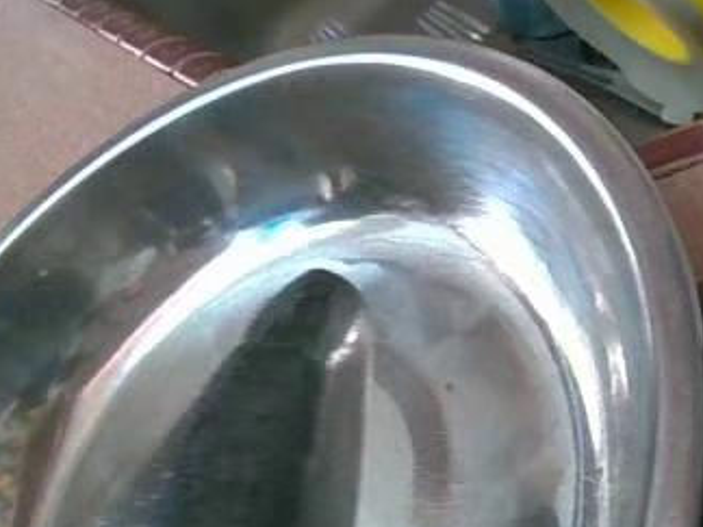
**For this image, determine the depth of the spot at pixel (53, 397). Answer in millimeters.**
Around 182 millimeters

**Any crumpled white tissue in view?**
No

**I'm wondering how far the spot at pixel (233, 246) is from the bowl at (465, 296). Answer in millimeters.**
Around 55 millimeters

